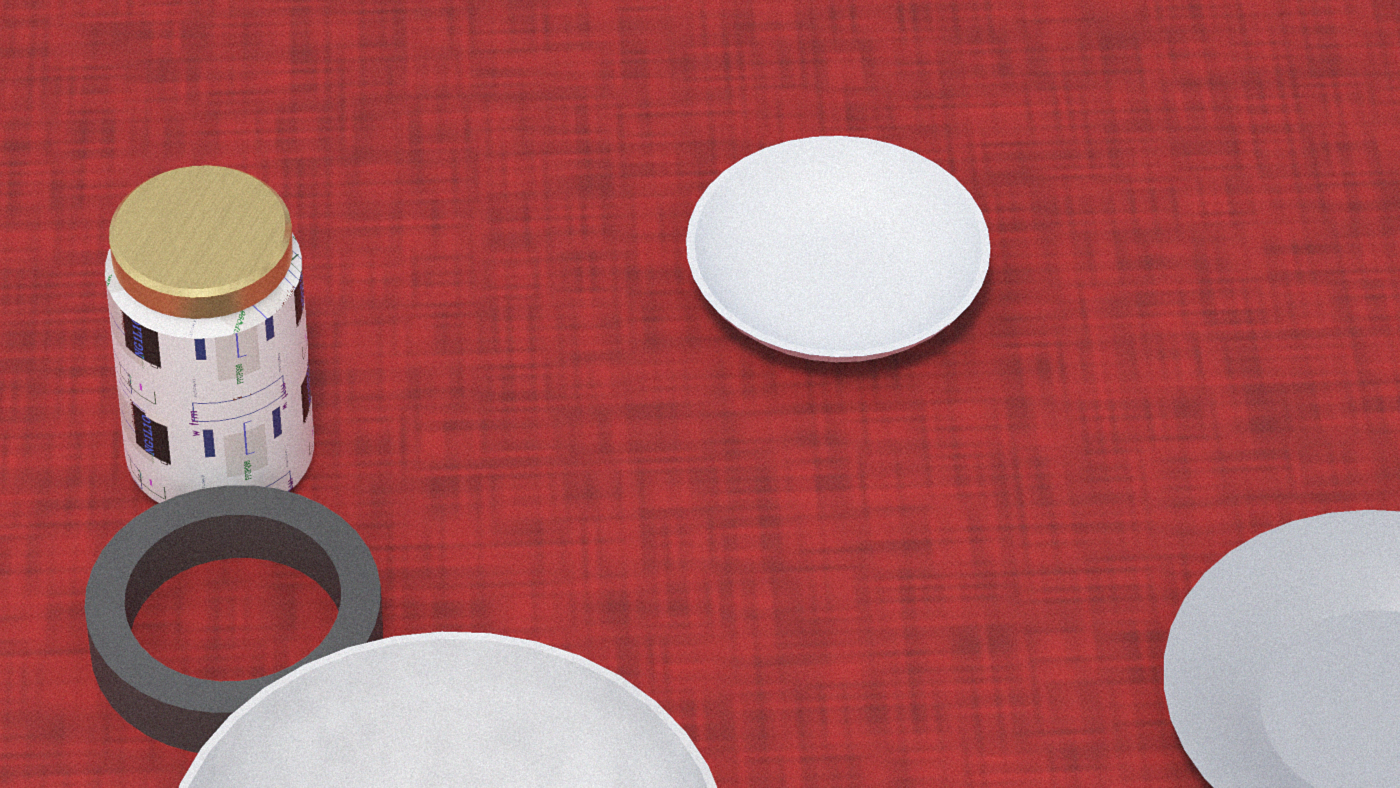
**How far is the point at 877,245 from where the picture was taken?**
approx. 1.99 meters

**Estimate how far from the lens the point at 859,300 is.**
approx. 1.97 meters

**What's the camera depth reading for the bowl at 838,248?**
approx. 1.98 meters

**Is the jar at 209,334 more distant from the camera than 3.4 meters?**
no

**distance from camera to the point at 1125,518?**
approx. 1.90 meters

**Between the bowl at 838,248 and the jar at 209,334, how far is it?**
approx. 0.28 meters

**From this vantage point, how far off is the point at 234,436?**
approx. 1.86 meters

